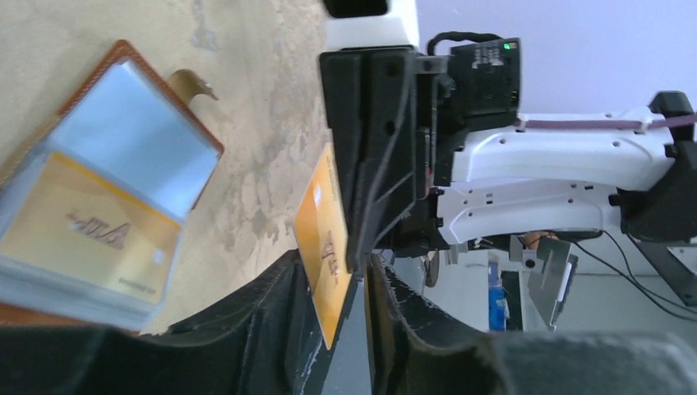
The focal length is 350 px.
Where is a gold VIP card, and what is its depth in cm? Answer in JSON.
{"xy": [85, 232], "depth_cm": 18.0}
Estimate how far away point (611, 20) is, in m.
0.525
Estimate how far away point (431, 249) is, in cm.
46.6
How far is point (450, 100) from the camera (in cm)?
27.6
